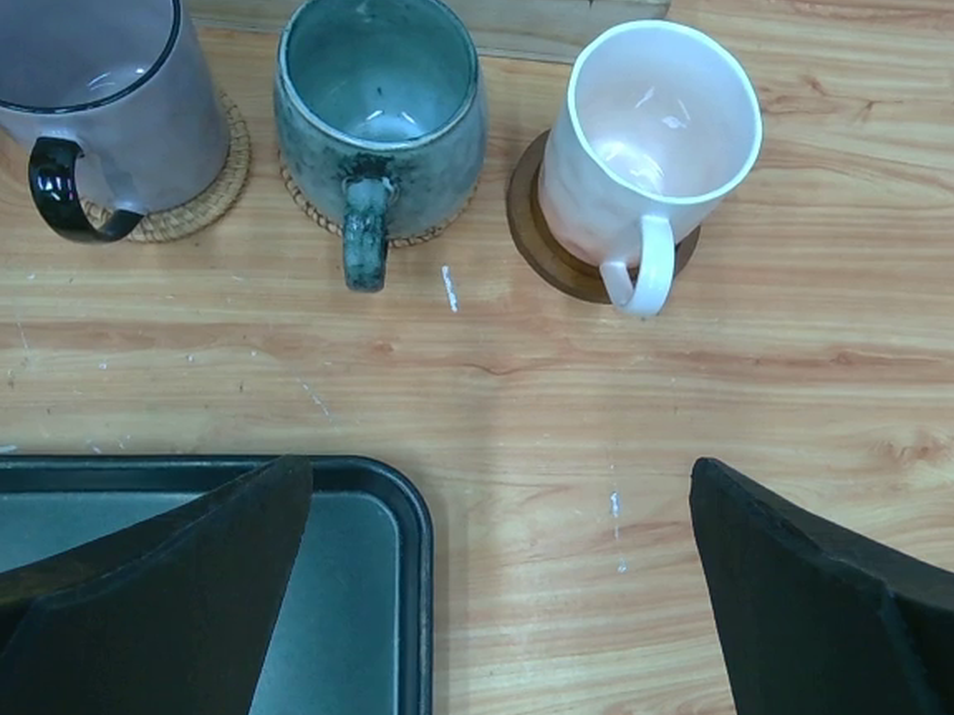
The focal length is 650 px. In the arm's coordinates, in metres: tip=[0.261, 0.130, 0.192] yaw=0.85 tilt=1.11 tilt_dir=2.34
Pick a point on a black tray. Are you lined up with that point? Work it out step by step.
Black tray: pixel (340, 710)
Where the gripper would land if it went straight down: (454, 513)
Offset right in the image ≈ -0.049 m
Offset up in the image ≈ -0.090 m
Image right, in the arm's axes = (cos(yaw), sin(yaw)) = (cos(0.85), sin(0.85)) = (0.660, 0.751)
Image up, in the arm's axes = (-sin(yaw), cos(yaw)) = (-0.751, 0.660)
Move = offset right × image right + offset up × image up = -0.049 × (0.660, 0.751) + (-0.090) × (-0.751, 0.660) = (0.035, -0.096) m
Goal = tip + move = (0.261, 0.130) + (0.035, -0.096) = (0.296, 0.034) m
Distance to move = √(0.035² + (-0.096)²) = 0.102 m
Lined up (within 0.02 m)? 0.102 ≥ 0.02, so no
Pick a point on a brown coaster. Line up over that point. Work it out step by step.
Brown coaster: pixel (560, 270)
Where the gripper would land if it went straight down: (454, 513)
Offset right in the image ≈ 0.052 m
Offset up in the image ≈ 0.127 m
Image right, in the arm's axes = (cos(yaw), sin(yaw)) = (cos(0.85), sin(0.85)) = (0.660, 0.751)
Image up, in the arm's axes = (-sin(yaw), cos(yaw)) = (-0.751, 0.660)
Move = offset right × image right + offset up × image up = 0.052 × (0.660, 0.751) + 0.127 × (-0.751, 0.660) = (-0.061, 0.123) m
Goal = tip + move = (0.261, 0.130) + (-0.061, 0.123) = (0.200, 0.253) m
Distance to move = √((-0.061)² + 0.123²) = 0.137 m
Lined up before moving (within 0.02 m)? 0.137 ≥ 0.02, so no
